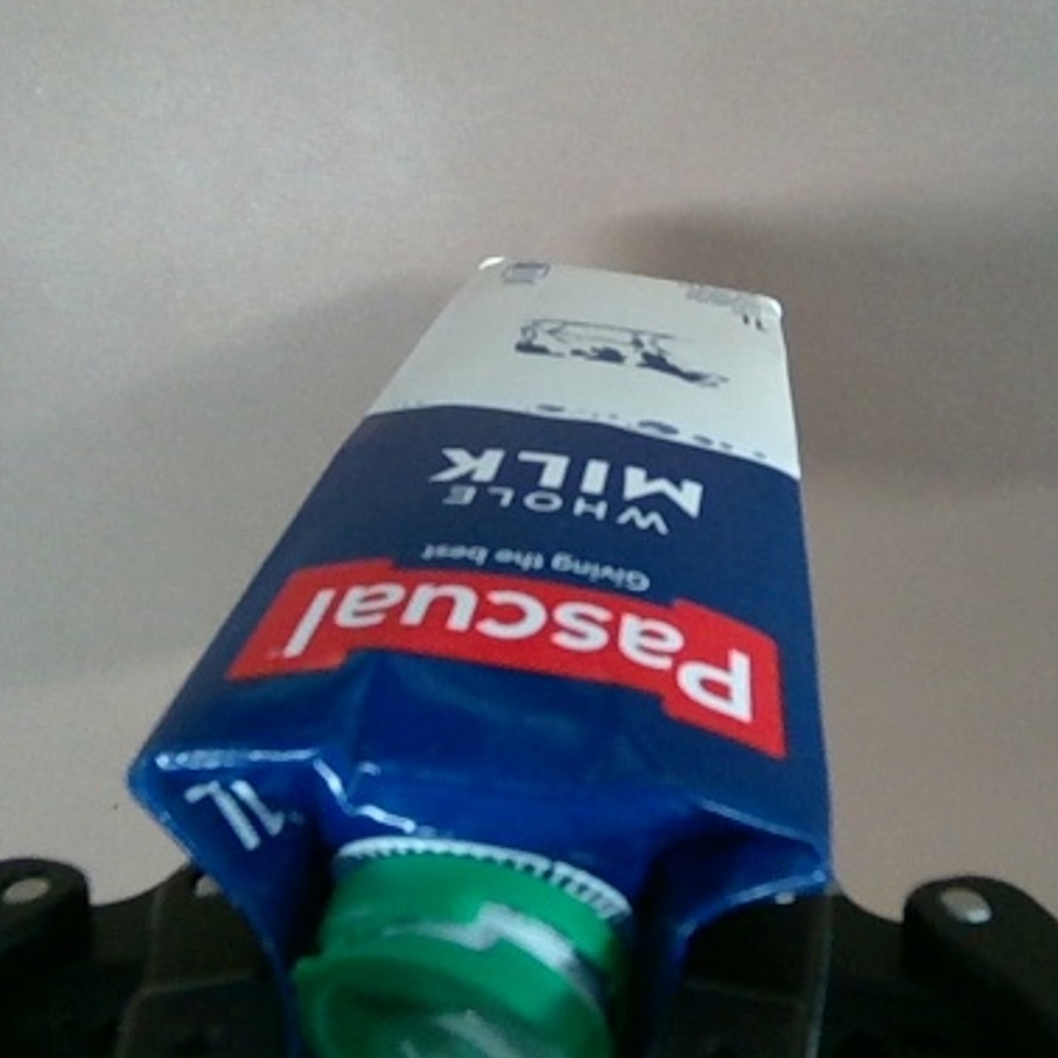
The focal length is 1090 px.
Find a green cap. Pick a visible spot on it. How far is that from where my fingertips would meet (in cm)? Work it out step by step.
Where the fingertips would meet: pixel (528, 833), depth ≈ 16.4 cm
Green cap: pixel (460, 969), depth ≈ 9.2 cm
Forward = object depth − fingertip depth = 9.2 − 16.4 = -7.2 cm
Right of the fingertips ≈ -0.1 cm
Down from the fingertips ≈ -1.6 cm
Straight-line distance = √(forward² + right² + down²) = √((-7.2)² + (-0.1)² + (-1.6)²) = 7.4 cm
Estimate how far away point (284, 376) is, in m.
0.366
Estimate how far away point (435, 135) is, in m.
0.341
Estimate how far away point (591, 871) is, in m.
0.097
